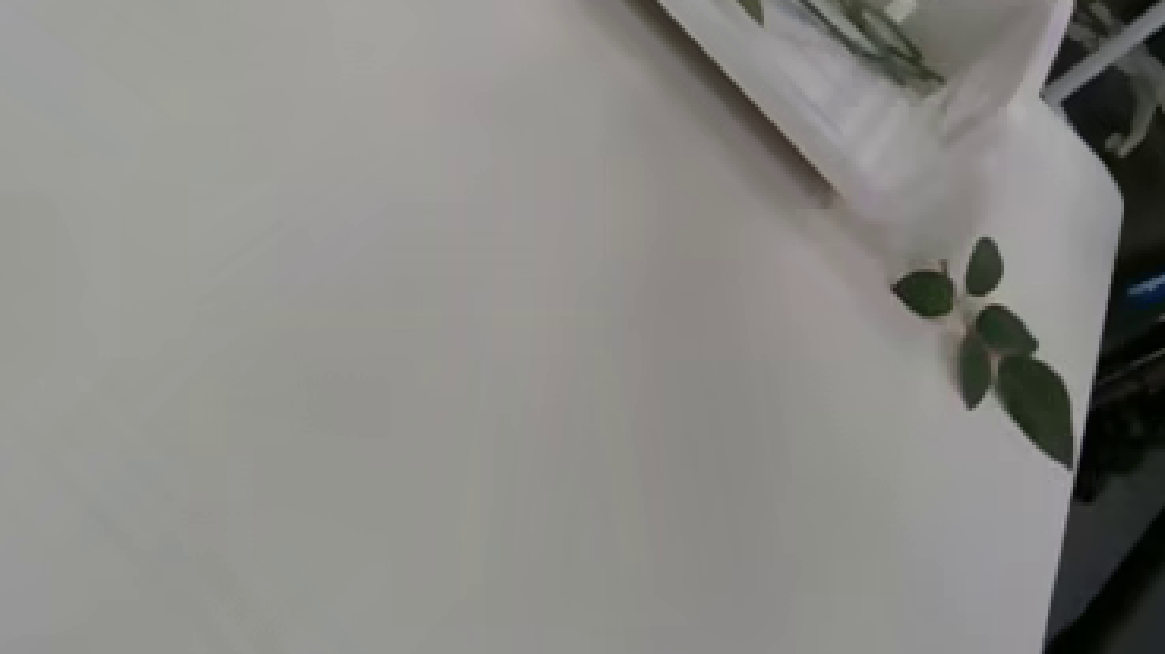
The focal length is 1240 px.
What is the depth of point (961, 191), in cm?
87.9
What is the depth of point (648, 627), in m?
0.484
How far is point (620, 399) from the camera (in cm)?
55.1
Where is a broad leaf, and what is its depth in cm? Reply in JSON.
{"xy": [1030, 393], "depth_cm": 75.4}
